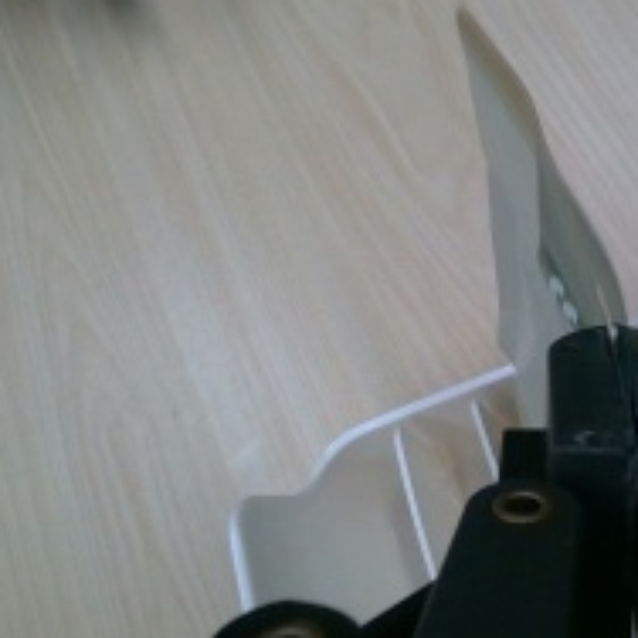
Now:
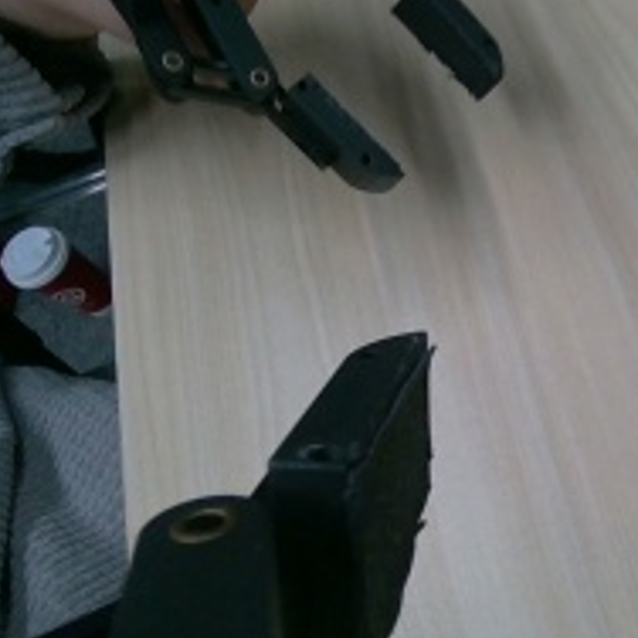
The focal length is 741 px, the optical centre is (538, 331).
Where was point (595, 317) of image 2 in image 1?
[225, 63]
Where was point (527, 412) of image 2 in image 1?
[181, 128]
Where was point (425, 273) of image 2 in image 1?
[104, 55]
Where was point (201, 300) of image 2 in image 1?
out of view
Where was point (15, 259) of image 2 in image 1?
out of view
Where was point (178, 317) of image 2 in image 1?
out of view
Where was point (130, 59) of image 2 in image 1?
out of view
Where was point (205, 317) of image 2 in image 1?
out of view
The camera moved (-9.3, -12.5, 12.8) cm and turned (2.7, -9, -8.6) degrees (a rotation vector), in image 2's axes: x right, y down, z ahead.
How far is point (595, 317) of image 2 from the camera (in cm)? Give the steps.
In image 1: (225, 63)
Lens distortion: small
Without the rotation = (225, 63) rotated by (-2.7, 9, 8.6) degrees = (396, 81)
Shift in y = 81 − 317 = -236 px
Pixels from centre = 81 − 331 = -250 px
Depth = (focal length × move down − pixels from centre × move ahead) / shift = (741 × (-12.5) − (-250) × 12.8) / (-236) = (-9262.5 − (-3200)) / (-236) = -6062.5 / (-236) = 25.7 cm
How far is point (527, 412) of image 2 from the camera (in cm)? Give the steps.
In image 1: (181, 128)
Lens distortion: small
Without the rotation = (181, 128) rotated by (-2.7, 9, 8.6) degrees = (347, 136)
Shift in y = 136 − 412 = -276 px
Pixels from centre = 136 − 331 = -195 px
Depth = (focal length × move down − pixels from centre × move ahead) / shift = (741 × (-12.5) − (-195) × 12.8) / (-276) = (-9262.5 − (-2496)) / (-276) = -6766.5 / (-276) = 24.5 cm
